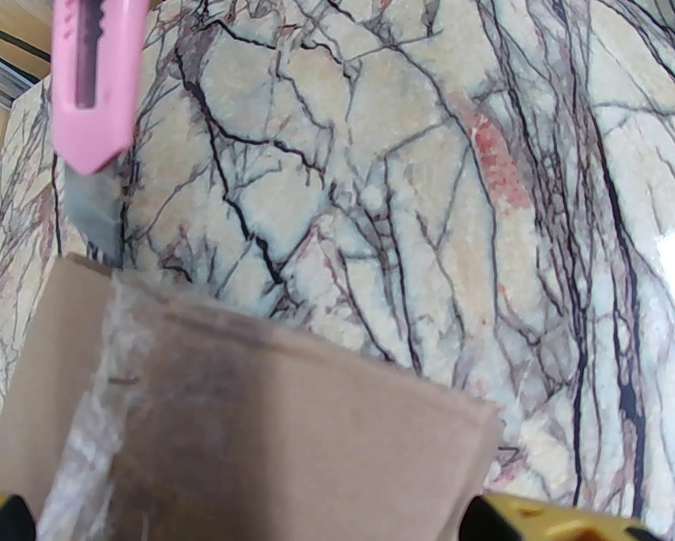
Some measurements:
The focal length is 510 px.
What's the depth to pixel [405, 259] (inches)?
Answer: 10.8 inches
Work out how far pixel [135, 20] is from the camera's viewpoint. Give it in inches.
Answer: 3.8 inches
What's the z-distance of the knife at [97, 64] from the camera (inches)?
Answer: 4.0 inches
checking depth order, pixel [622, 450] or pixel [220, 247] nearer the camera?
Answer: Pixel [622, 450]
